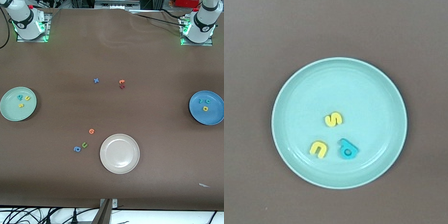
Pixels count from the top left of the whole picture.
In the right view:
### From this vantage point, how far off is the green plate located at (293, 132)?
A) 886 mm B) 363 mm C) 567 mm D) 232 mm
C)

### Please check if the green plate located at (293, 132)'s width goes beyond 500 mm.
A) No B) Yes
A)

